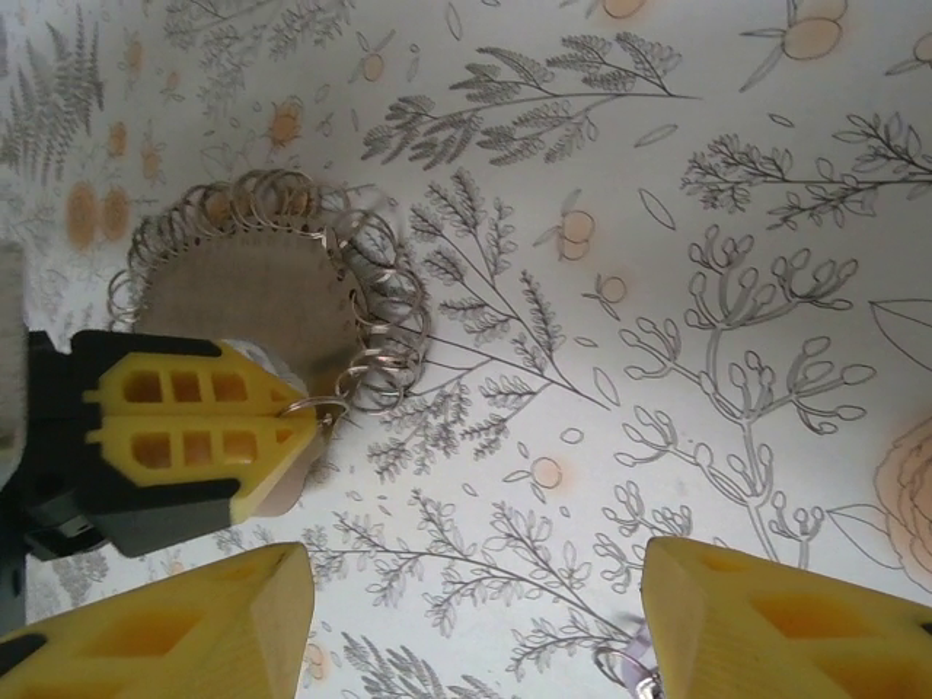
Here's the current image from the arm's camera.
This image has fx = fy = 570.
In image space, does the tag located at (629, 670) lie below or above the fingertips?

Below.

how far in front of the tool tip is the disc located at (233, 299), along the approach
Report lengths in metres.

0.158 m.

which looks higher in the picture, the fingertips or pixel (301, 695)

The fingertips.

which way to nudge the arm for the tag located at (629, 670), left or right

Right.

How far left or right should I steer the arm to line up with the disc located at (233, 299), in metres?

0.100 m to the left.

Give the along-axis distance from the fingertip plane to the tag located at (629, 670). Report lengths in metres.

0.029 m.

